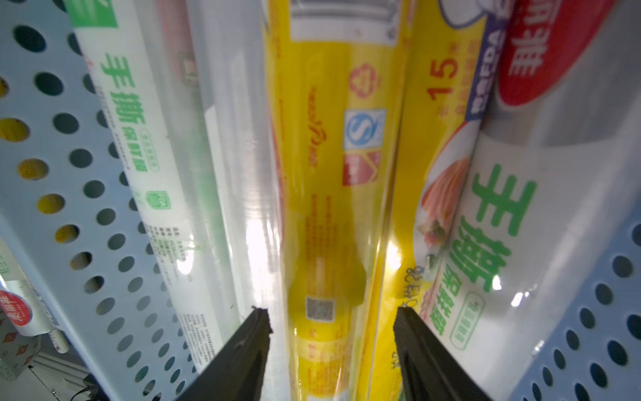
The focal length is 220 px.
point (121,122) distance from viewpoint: 9 cm
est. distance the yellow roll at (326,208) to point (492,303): 7 cm
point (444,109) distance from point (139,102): 11 cm
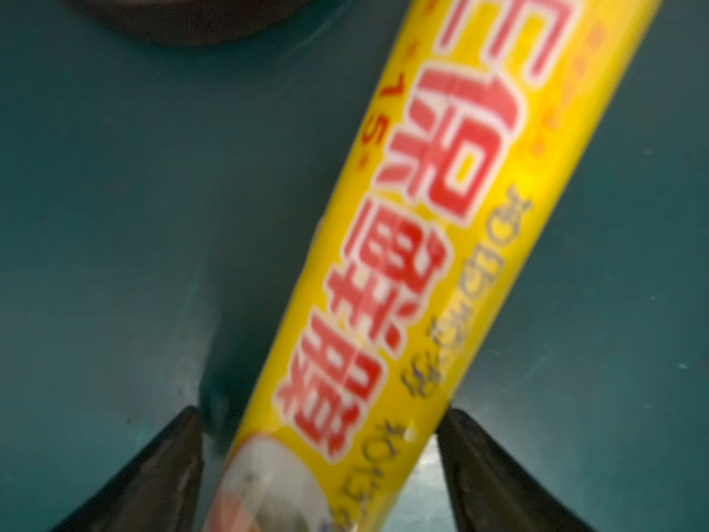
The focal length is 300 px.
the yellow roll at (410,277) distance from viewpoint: 6 cm
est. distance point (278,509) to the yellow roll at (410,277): 5 cm
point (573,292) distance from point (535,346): 2 cm
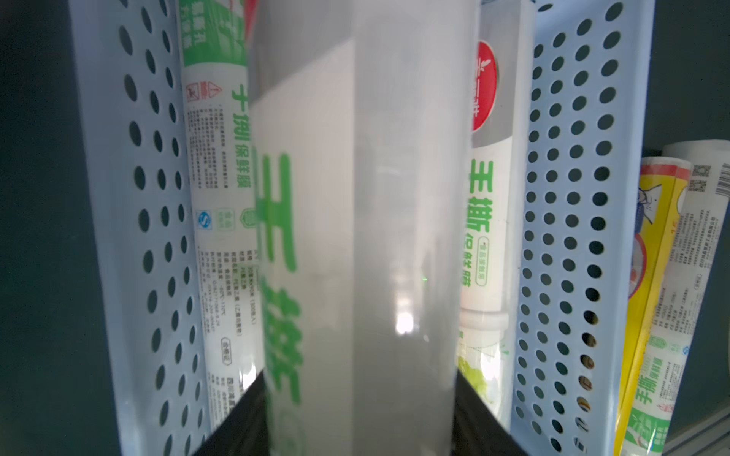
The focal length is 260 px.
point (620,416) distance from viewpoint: 25 cm
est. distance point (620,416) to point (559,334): 16 cm
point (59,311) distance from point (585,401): 34 cm
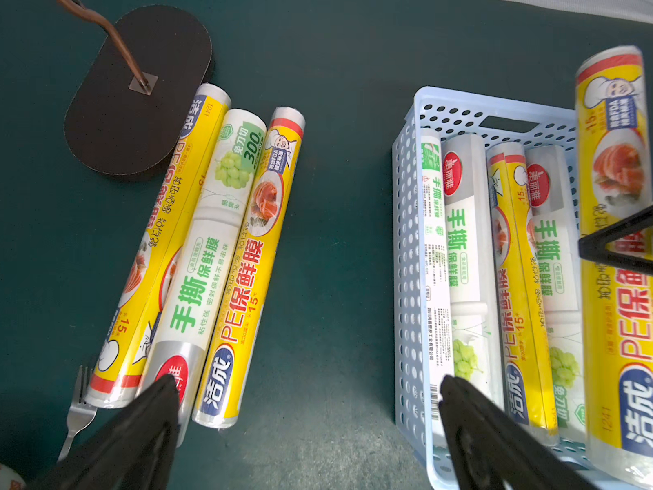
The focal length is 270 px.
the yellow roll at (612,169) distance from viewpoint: 22 cm
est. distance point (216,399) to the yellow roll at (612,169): 36 cm
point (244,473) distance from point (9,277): 30 cm
